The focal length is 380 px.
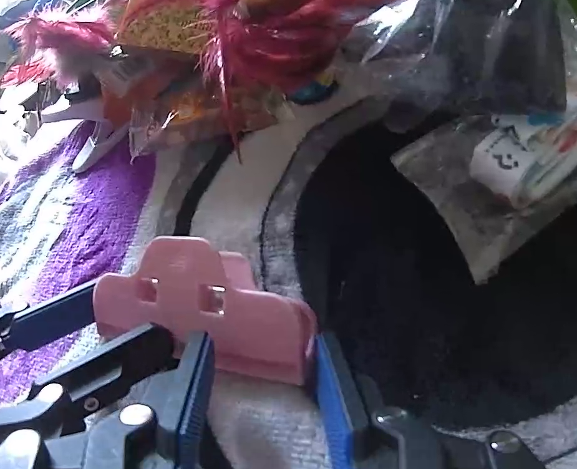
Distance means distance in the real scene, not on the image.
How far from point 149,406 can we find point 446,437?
6.8 centimetres

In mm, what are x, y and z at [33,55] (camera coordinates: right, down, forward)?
(-154, -113, 178)

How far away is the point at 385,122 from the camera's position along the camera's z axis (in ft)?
0.52

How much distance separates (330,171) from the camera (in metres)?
0.15

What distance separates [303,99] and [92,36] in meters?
0.13

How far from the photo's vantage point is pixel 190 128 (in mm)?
182

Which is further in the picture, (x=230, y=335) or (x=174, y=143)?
(x=174, y=143)

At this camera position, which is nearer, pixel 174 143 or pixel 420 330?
pixel 420 330

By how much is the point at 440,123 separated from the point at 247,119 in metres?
0.09

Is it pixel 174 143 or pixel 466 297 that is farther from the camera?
pixel 174 143

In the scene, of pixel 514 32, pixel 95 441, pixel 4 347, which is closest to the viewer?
pixel 95 441

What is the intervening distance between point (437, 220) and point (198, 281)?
8.5 cm

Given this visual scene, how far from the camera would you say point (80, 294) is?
145 millimetres

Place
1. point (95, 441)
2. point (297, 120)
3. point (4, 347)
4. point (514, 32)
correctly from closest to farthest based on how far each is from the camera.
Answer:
point (95, 441) < point (514, 32) < point (4, 347) < point (297, 120)

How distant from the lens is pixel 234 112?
17.7 centimetres

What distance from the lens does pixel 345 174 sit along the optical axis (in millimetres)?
151

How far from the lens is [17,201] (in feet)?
0.85

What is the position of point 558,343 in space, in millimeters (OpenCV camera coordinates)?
(84, 32, 92)

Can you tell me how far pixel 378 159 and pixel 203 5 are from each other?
96 millimetres

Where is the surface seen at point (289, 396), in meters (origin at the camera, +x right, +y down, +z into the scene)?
(0.001, 0.053, 0.118)

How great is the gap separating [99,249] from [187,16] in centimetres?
13.5

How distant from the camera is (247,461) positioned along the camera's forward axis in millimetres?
111

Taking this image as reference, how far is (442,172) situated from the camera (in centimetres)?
12.7
